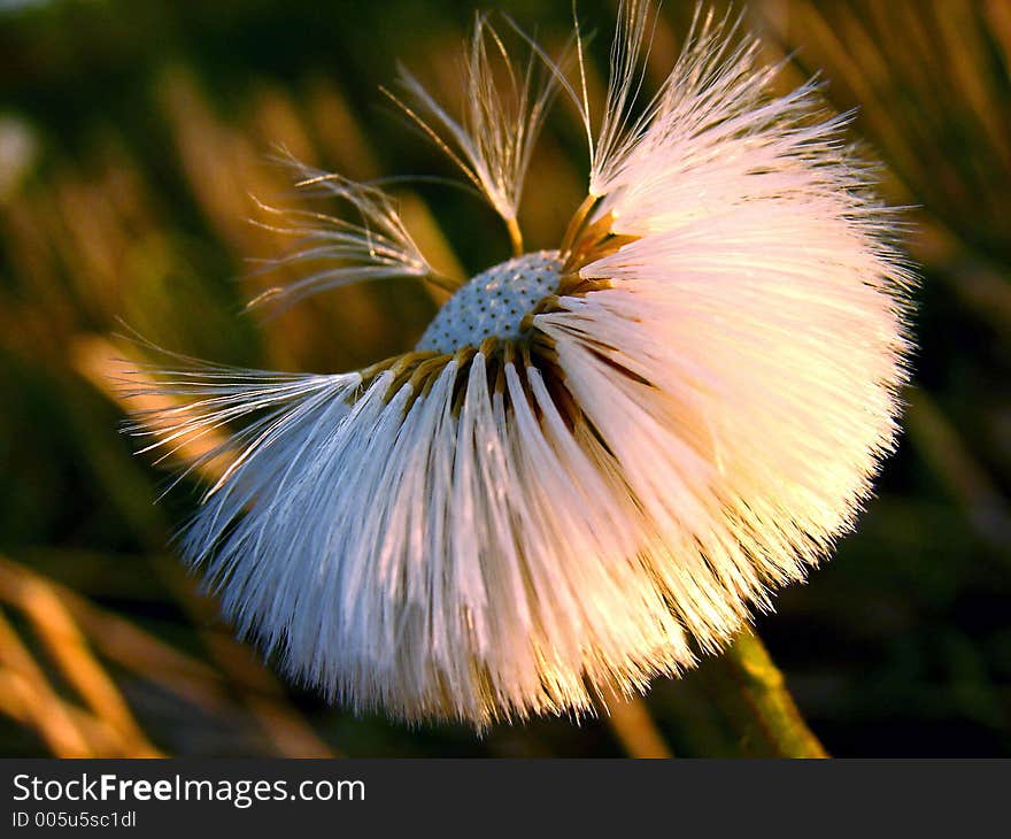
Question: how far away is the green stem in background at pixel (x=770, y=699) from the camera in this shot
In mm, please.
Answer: 55 mm

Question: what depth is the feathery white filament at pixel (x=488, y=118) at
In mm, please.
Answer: 70 mm

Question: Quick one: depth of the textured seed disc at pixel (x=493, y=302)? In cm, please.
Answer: 6 cm

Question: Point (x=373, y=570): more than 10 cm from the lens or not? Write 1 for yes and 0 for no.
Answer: 0

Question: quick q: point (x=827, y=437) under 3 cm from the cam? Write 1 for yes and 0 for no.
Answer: 0

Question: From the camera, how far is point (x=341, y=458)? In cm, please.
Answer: 5 cm

